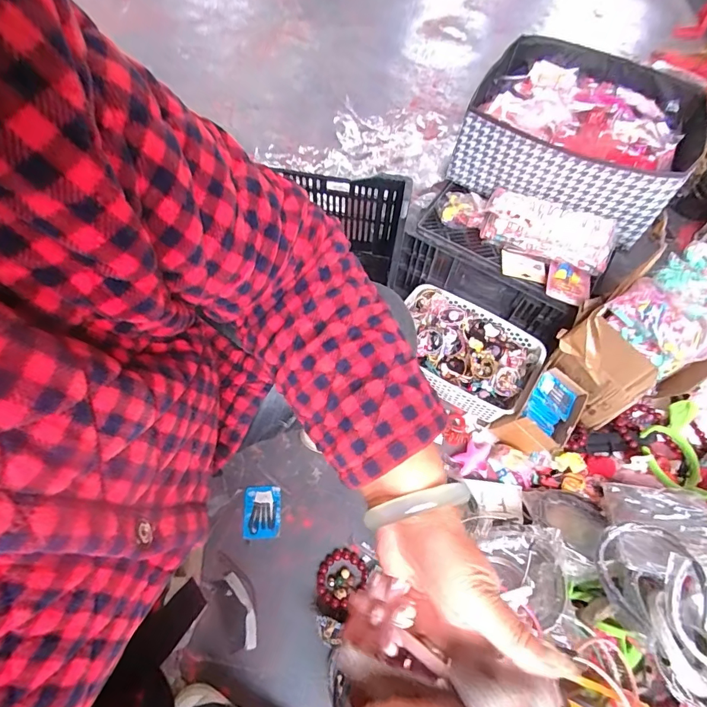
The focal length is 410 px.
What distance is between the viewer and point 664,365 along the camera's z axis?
2.115 feet

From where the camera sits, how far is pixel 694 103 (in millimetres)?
766

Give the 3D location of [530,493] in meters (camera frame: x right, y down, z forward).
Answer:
(0.325, 0.256, 0.755)

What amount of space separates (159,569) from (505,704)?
8.24 inches

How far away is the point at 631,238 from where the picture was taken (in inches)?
31.58

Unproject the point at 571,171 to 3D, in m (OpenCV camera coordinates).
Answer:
(0.392, -0.328, 0.741)

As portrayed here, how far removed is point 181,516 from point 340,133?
1.343 metres

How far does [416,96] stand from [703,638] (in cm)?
161.8

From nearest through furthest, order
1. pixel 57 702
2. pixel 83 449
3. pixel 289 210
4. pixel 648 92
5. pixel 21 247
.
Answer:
1. pixel 21 247
2. pixel 83 449
3. pixel 57 702
4. pixel 289 210
5. pixel 648 92

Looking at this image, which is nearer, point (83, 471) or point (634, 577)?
point (83, 471)

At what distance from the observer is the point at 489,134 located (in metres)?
0.774

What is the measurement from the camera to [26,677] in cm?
18.3

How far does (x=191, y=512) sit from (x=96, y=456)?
10.0cm

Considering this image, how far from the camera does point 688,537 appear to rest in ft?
2.109

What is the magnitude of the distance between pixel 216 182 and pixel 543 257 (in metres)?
0.732

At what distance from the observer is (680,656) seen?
57.5 cm

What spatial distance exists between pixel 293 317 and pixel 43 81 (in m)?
0.185

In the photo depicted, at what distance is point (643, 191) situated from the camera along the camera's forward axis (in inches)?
28.07

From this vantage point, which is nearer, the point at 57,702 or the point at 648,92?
the point at 57,702

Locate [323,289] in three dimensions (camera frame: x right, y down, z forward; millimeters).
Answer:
(-22, -47, 299)

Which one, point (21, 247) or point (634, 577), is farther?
point (634, 577)

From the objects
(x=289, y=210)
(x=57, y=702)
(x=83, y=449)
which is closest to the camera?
(x=83, y=449)

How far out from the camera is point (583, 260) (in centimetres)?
76.5
